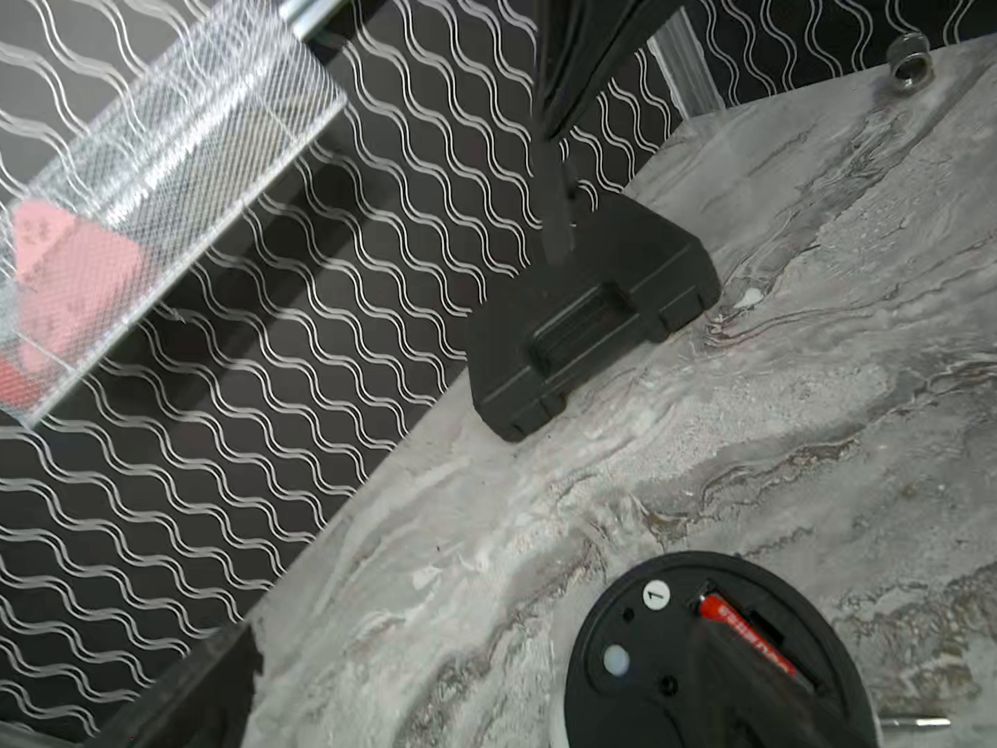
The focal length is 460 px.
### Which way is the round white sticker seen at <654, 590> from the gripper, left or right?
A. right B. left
A

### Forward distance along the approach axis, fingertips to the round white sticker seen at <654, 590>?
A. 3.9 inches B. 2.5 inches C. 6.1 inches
A

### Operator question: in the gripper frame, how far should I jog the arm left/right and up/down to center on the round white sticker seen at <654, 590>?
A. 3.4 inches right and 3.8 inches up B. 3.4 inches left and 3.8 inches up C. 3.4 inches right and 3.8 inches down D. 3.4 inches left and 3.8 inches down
C

